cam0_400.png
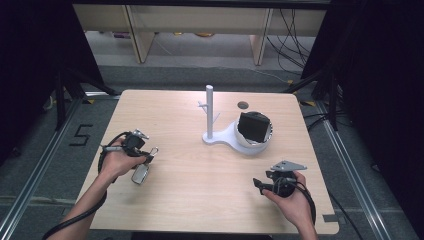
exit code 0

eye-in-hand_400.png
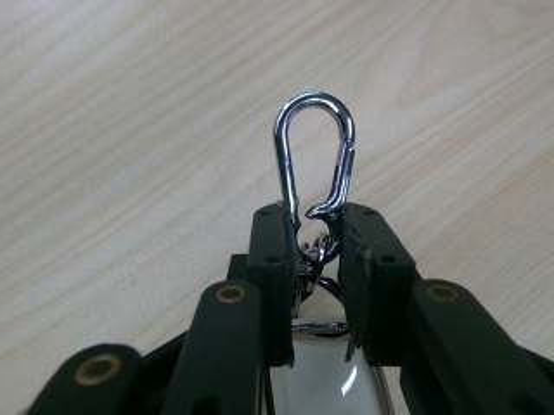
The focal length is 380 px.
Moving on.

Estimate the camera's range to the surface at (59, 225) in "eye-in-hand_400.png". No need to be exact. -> 15 centimeters.
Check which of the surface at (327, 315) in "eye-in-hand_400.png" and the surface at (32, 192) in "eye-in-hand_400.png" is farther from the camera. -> The surface at (32, 192) in "eye-in-hand_400.png".
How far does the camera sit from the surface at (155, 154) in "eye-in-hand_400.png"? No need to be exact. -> 16 centimeters.
